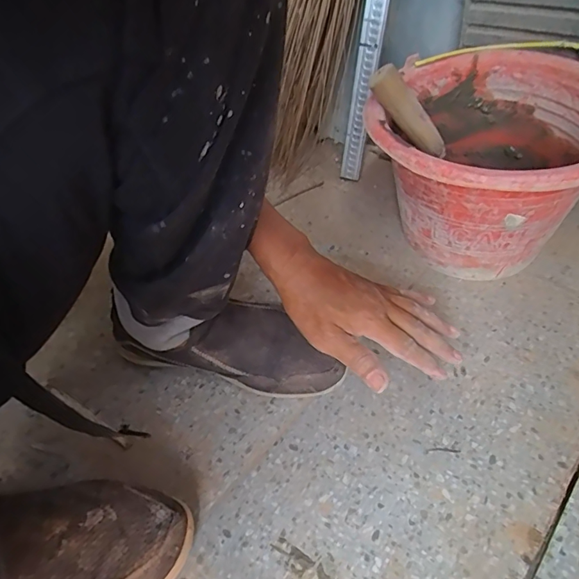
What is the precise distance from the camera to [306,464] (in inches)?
16.62

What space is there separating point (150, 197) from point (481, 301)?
0.417m

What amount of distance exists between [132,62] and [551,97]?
1.785 ft

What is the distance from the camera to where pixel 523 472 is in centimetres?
39.0

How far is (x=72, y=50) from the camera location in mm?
181

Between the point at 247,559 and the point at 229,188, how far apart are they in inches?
12.11

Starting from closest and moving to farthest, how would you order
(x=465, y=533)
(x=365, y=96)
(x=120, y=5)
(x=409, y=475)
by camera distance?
(x=120, y=5) < (x=465, y=533) < (x=409, y=475) < (x=365, y=96)

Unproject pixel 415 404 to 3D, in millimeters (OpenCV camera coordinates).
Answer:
(132, 120, 447)

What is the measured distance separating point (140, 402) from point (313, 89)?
491 mm

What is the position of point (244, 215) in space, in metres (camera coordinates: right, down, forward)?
(-0.031, -0.053, 0.323)

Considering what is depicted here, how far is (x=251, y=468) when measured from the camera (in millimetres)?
427

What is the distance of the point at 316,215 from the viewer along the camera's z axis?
0.674 metres

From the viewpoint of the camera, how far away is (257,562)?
37.2cm

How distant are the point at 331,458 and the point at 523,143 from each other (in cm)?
48.1

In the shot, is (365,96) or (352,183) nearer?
(365,96)

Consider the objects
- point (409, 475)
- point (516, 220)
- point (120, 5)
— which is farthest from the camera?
point (516, 220)

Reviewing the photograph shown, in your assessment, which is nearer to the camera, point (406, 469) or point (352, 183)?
point (406, 469)

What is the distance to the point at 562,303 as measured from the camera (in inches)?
20.28

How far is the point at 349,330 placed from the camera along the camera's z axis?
1.271 feet

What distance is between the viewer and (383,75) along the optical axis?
0.468 metres

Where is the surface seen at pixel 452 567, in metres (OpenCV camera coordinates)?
(0.135, 0.230, 0.350)

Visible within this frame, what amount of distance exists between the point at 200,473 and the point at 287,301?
19.0 centimetres

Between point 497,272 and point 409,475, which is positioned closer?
point 409,475
